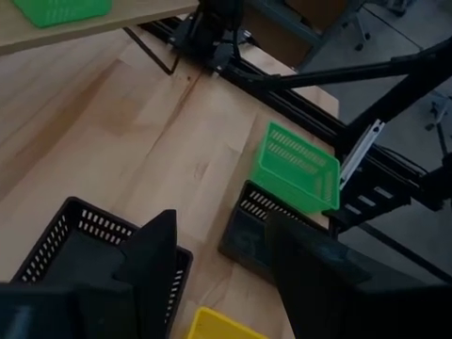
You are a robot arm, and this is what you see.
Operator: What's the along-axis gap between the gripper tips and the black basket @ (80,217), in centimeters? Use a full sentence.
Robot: The approach depth from the fingertips to the black basket @ (80,217) is about 21 cm.
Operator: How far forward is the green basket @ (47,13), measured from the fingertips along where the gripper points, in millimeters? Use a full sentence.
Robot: The remaining forward travel before the fingers are even with the green basket @ (47,13) is 233 mm.
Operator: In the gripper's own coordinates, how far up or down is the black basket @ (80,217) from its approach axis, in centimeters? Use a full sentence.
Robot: In the end effector's frame, the vertical correction needed to align with the black basket @ (80,217) is 11 cm down.
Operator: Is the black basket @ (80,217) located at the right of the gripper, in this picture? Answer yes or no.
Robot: No.
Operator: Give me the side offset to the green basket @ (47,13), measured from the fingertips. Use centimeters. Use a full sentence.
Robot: Measured left/right from the fingertips, the green basket @ (47,13) sits 16 cm left.
